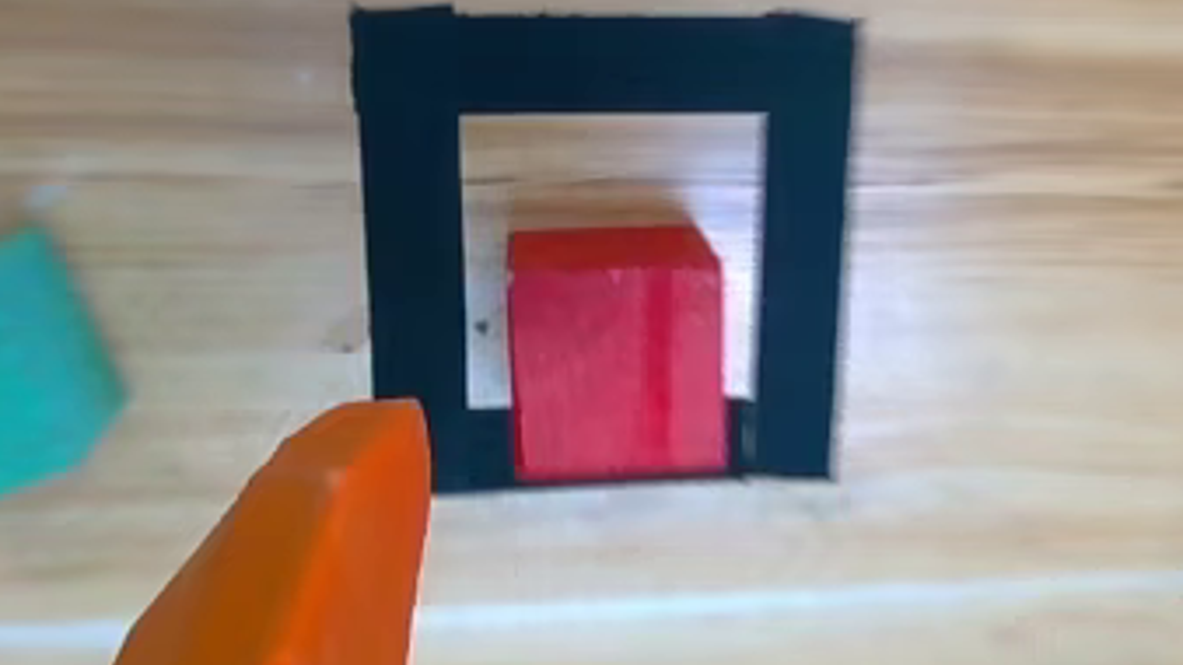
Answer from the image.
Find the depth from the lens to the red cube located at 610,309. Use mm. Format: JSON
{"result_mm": 250}
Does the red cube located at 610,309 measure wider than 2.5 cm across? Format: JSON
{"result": true}
